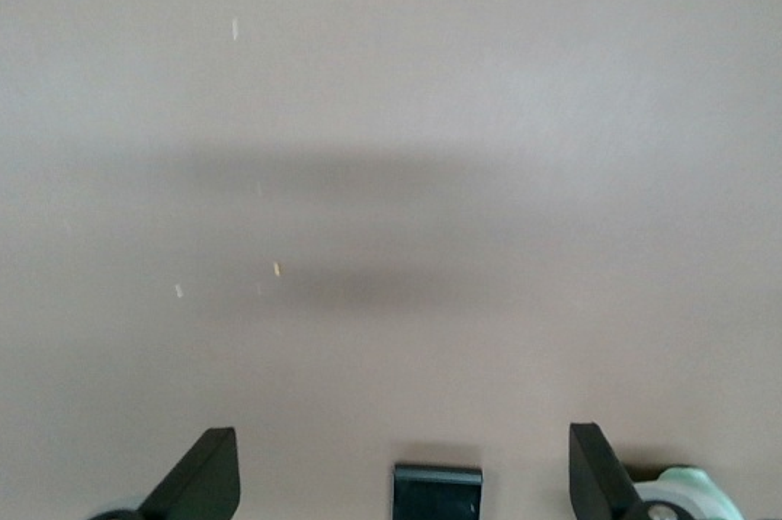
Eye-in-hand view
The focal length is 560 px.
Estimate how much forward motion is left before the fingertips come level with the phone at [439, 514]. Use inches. 10.4 inches
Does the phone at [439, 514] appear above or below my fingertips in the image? below
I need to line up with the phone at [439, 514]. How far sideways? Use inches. 0.5 inches to the right
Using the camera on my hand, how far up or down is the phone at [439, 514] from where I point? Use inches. 7.9 inches down
